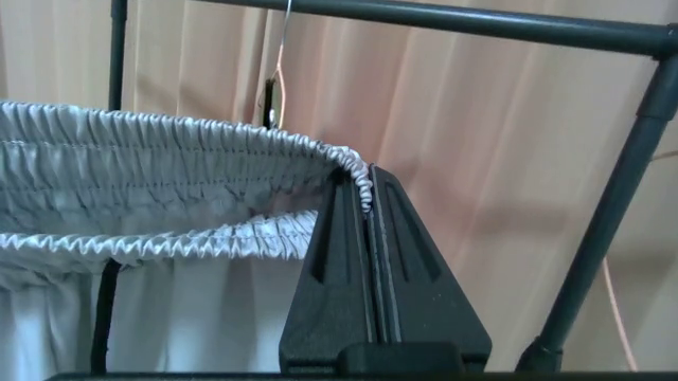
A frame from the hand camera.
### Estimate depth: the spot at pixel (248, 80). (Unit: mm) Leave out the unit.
685

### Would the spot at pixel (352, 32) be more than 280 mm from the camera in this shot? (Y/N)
Y

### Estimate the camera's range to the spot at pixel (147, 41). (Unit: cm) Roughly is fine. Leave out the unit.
74

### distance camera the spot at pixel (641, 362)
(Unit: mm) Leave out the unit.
547

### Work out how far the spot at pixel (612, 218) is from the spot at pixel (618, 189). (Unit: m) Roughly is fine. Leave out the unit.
0.02

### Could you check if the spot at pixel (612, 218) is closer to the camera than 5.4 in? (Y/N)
N

